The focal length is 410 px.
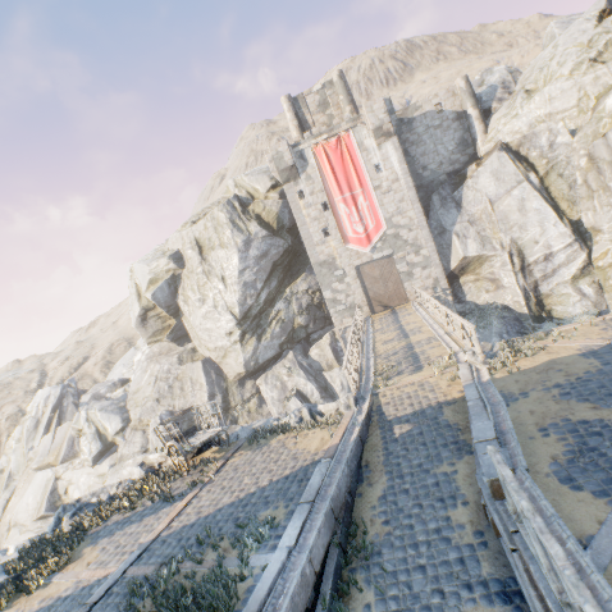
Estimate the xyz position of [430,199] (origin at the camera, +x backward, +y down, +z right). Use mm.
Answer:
(-33090, -8519, 9891)

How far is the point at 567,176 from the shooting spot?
89.5 feet

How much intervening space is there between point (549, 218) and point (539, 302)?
18.0 ft

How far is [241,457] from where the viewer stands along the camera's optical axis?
42.1ft

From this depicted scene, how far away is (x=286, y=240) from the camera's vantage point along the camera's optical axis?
1329 inches

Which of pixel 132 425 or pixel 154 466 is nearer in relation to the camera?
pixel 154 466

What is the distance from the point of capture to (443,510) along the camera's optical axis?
8.62 metres

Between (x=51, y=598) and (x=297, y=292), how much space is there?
2653cm

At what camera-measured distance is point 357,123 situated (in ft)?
99.2

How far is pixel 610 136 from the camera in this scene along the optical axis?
2378cm

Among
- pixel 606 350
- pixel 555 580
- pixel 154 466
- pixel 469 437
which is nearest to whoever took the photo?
pixel 555 580

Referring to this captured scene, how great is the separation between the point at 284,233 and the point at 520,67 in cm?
4970

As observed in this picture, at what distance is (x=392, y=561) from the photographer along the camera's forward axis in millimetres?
7937

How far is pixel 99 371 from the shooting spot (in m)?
53.0

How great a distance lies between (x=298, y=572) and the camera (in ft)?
22.1

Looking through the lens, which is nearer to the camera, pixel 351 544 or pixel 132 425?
pixel 351 544

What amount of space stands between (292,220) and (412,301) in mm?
11622

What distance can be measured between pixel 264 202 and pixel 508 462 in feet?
99.0

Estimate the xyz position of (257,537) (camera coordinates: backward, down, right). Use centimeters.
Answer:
(-790, 449, -95)

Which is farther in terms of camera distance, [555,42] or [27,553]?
[555,42]

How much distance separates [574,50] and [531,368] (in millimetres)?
26917

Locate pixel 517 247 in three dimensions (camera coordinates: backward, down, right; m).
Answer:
(-28.39, -3.95, 14.36)

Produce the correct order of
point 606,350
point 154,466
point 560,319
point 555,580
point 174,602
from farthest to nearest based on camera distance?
point 560,319 → point 154,466 → point 606,350 → point 174,602 → point 555,580
